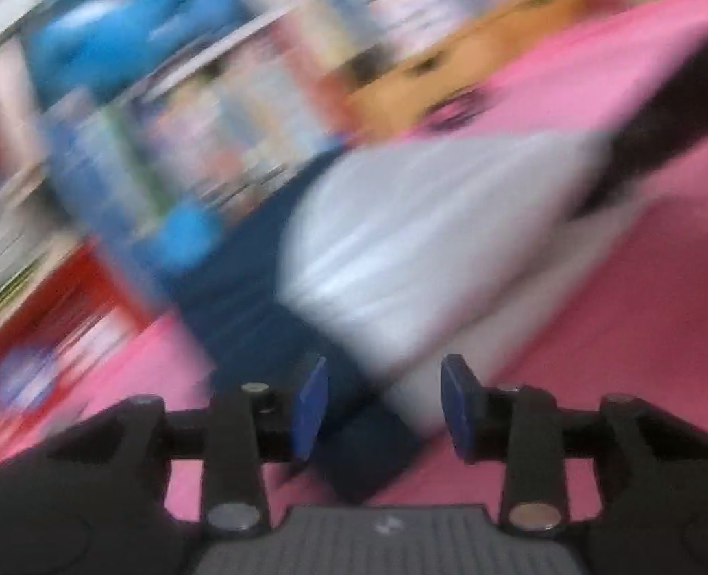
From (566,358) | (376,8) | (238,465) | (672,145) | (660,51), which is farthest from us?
(376,8)

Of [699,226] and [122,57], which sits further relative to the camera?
[122,57]

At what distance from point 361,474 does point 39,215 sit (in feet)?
1.598

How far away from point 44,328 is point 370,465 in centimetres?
47.8

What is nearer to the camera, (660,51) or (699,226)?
(699,226)

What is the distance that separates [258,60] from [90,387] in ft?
1.466

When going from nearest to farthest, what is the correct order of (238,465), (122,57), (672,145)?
(238,465), (672,145), (122,57)

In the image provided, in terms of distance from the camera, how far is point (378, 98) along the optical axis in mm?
624

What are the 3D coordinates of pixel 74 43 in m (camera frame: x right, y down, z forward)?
(-0.325, -0.268, 0.472)

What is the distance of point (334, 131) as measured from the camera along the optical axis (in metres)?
0.648

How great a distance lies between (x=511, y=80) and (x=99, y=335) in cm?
60.2

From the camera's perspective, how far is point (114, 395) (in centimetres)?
47.4

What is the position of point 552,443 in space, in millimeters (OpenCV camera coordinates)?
(33, 27, 79)

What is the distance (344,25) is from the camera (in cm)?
65.2

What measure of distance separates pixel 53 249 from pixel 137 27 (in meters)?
0.286

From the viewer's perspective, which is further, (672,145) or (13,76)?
(13,76)

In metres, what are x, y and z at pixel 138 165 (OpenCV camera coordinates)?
(-0.254, -0.137, 0.549)

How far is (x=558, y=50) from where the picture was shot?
61.9cm

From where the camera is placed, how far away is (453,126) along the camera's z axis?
1.882 feet

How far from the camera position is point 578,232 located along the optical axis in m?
0.242

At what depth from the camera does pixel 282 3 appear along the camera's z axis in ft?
2.014

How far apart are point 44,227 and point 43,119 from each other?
12.2 cm

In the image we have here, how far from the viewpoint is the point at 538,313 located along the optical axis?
0.231 m
